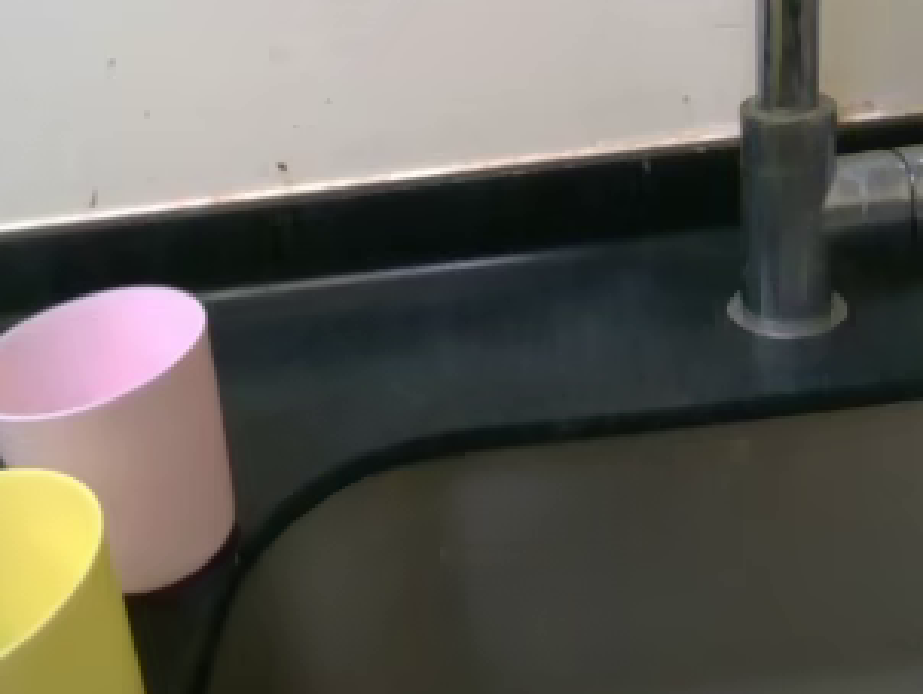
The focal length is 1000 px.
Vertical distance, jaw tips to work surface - 17 centimetres
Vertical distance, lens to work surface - 24 centimetres
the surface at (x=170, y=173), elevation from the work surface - 7 centimetres
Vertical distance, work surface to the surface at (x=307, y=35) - 13 centimetres
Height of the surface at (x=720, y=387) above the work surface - 0 centimetres
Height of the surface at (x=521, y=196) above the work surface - 4 centimetres
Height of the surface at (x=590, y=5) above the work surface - 12 centimetres
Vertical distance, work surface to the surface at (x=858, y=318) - 0 centimetres
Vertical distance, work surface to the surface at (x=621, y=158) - 5 centimetres
